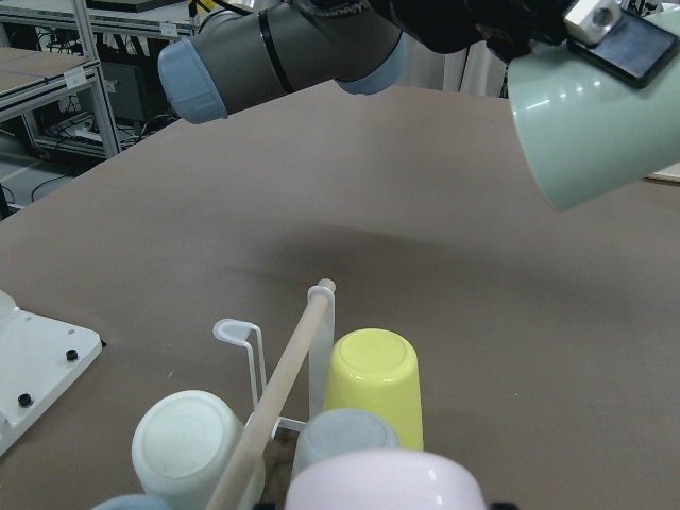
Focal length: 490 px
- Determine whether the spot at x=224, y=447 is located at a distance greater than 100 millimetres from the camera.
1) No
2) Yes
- 2
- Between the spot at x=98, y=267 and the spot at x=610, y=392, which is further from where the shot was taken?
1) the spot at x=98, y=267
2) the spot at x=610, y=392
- 1
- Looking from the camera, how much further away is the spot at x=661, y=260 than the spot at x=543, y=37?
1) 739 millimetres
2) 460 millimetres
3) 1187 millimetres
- 2
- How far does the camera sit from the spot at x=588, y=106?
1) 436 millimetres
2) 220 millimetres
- 2
